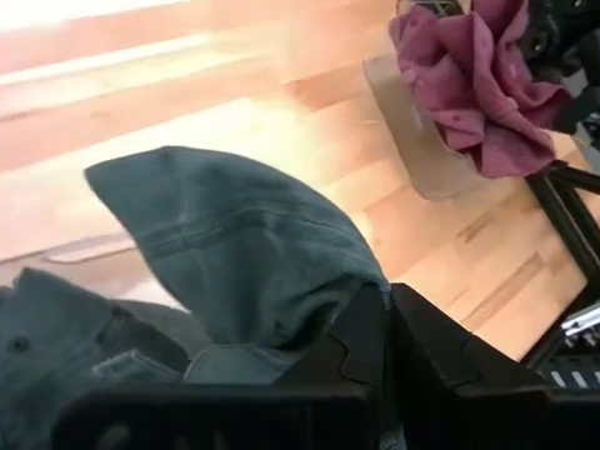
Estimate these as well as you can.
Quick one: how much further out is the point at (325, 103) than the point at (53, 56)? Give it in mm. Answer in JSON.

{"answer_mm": 109}

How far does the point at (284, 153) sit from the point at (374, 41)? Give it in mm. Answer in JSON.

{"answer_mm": 260}

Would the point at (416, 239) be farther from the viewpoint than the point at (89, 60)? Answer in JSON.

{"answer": true}

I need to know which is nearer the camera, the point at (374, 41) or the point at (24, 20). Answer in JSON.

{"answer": "point at (24, 20)"}

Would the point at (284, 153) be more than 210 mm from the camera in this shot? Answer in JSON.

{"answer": true}

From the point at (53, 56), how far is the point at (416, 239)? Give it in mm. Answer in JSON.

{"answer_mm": 461}

